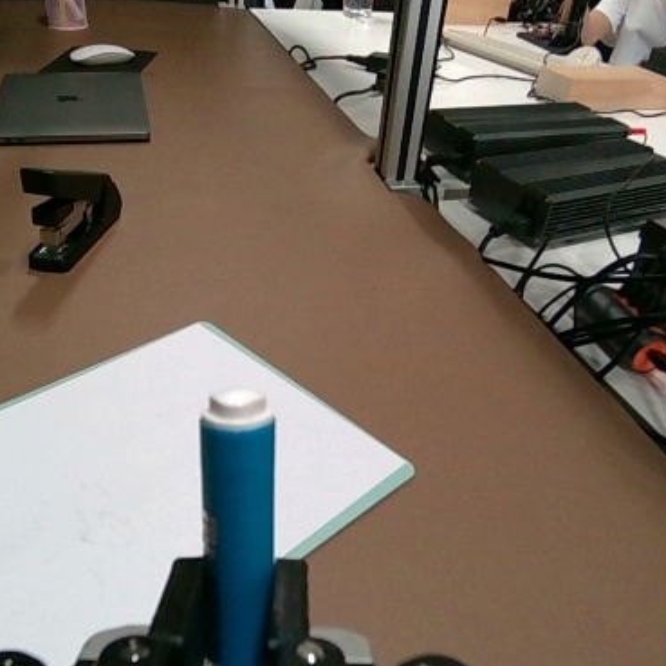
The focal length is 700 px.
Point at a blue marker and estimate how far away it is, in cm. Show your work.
Position in the image: (240, 531)
Edges: (210, 584), (273, 584)
Apparent size = 273 - 210 = 63 px
True size ≈ 1.4 cm
Distance = focal length * true size / apparent size = 700 * 1.4 / 63 = 15.6 cm
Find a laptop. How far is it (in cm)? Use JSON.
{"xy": [65, 107], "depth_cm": 97.7}
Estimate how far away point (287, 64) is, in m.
1.312
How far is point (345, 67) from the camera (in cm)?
131.3
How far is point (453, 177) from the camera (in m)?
0.866
